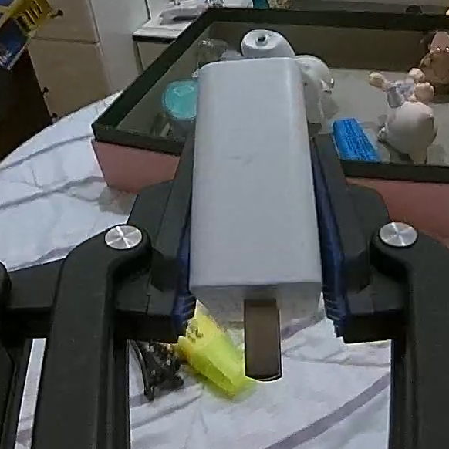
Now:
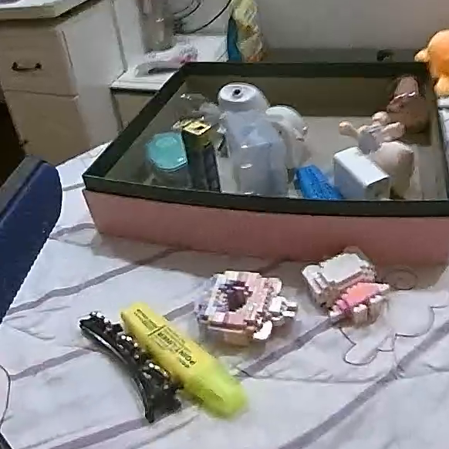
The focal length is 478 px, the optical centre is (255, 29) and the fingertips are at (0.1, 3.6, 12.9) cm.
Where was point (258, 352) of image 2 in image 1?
[270, 327]
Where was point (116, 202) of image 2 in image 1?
[127, 154]
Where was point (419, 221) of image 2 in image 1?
out of view
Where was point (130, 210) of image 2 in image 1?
[142, 162]
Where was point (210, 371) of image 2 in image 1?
[217, 346]
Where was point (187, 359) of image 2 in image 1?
[193, 331]
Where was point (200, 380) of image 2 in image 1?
[206, 356]
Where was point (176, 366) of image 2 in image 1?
[180, 339]
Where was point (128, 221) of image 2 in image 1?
[139, 174]
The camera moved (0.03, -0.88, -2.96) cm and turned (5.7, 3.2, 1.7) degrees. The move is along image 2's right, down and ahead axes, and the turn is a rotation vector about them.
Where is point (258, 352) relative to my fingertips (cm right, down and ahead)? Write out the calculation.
In image 1: (270, 327)
Lens distortion: too large to triangulate
Depth ≈ 24.1 cm
Right of the camera ≈ 0.1 cm
Down from the camera ≈ 19.6 cm
From the fingertips = (right, down, depth) - fingertips = (0.1, 19.6, 24.1) - (0.1, 3.6, 12.9) = (0.0, 16.0, 11.2) cm
Between the fingers? no
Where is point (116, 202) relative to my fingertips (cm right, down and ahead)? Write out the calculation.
In image 1: (127, 154)
Lens distortion: too large to triangulate
Depth ≈ 34.1 cm
Right of the camera ≈ -10.8 cm
Down from the camera ≈ 13.4 cm
From the fingertips = (right, down, depth) - fingertips = (-10.8, 13.4, 34.1) - (0.1, 3.6, 12.9) = (-10.9, 9.8, 21.2) cm
Between the fingers? no
